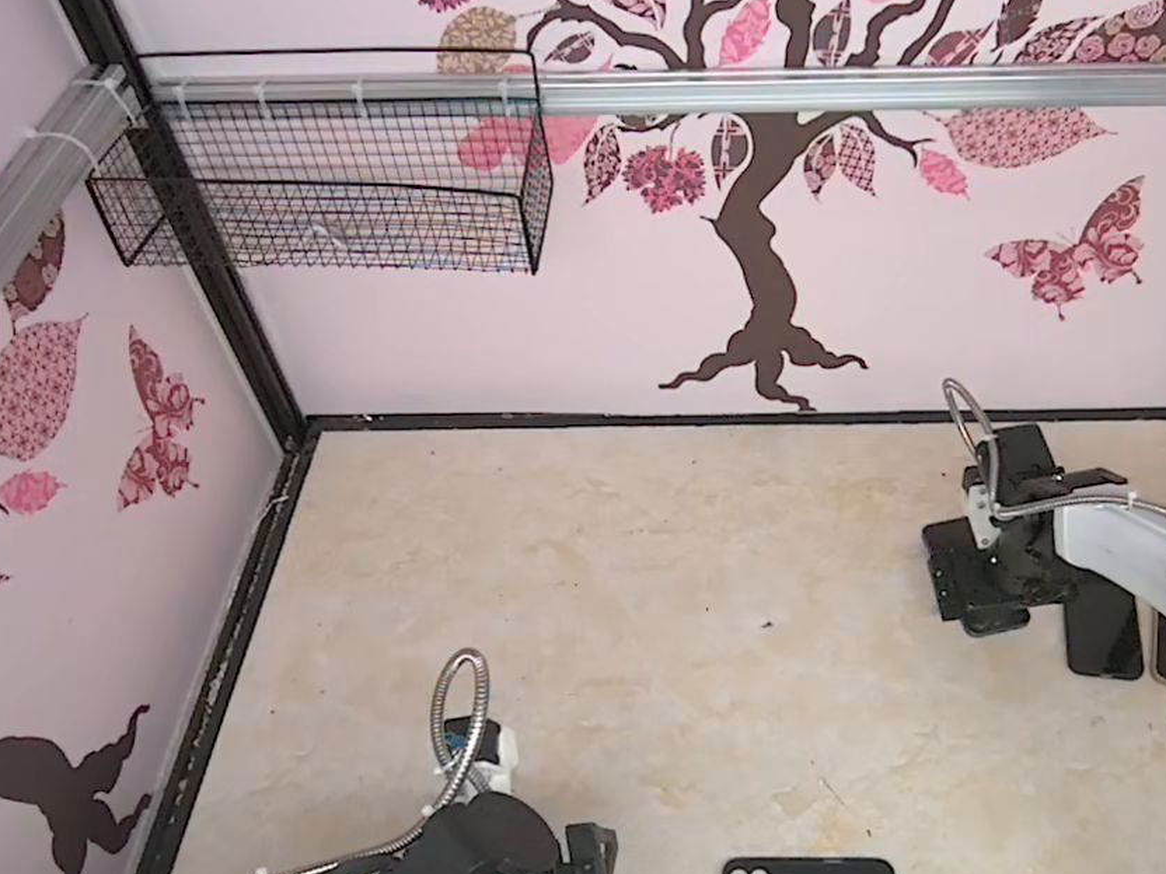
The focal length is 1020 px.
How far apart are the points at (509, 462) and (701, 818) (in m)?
0.50
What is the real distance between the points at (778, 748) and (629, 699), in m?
0.15
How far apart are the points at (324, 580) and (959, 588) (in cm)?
66.6
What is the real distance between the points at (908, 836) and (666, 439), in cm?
55.0
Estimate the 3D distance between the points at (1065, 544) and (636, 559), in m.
0.49
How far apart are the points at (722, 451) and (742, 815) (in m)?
0.45
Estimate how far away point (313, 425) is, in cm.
126.4
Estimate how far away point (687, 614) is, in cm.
106.5
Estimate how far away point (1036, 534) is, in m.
0.82
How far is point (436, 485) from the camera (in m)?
1.18
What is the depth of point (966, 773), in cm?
94.5
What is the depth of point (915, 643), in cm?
103.7
